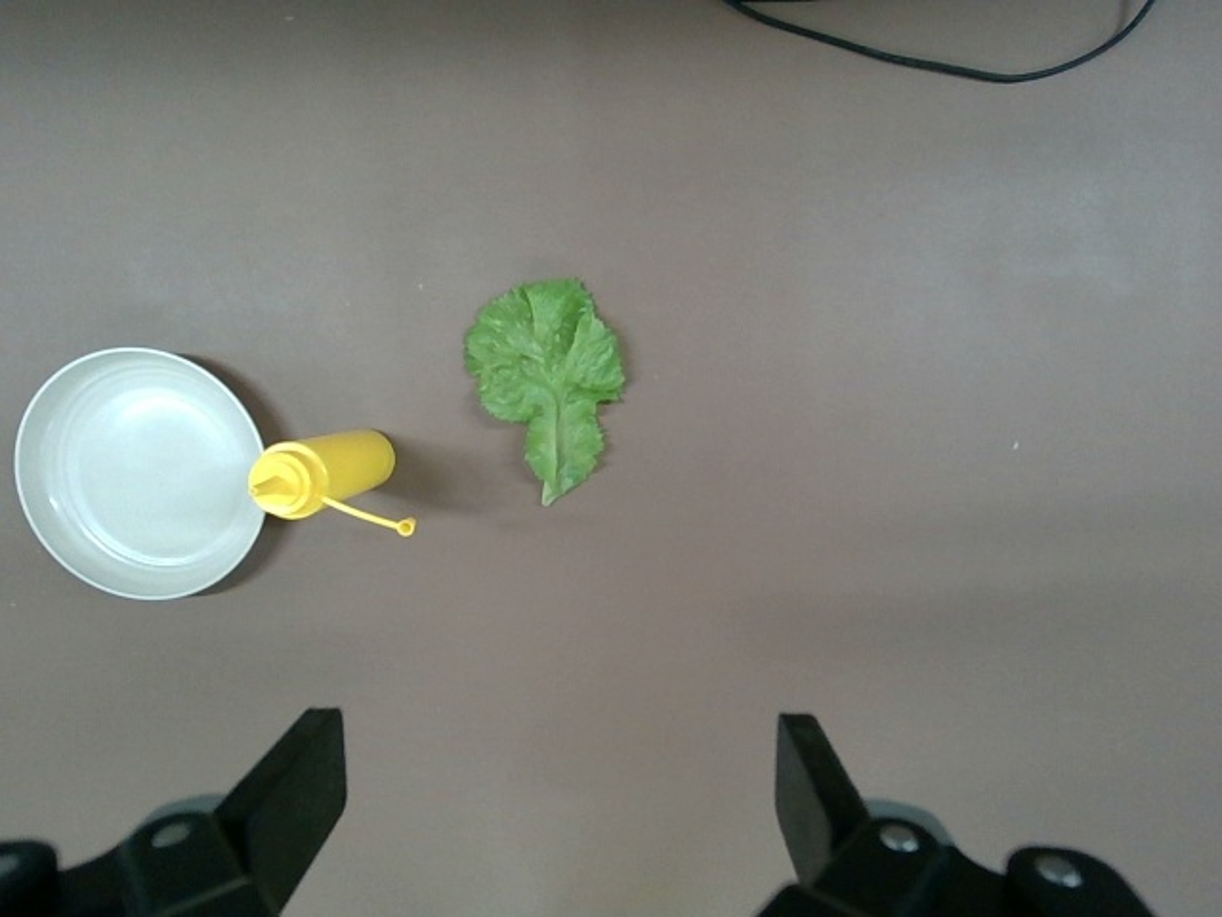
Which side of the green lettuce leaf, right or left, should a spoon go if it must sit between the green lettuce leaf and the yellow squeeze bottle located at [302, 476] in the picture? left
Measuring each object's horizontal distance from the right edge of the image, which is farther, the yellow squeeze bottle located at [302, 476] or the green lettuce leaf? the yellow squeeze bottle
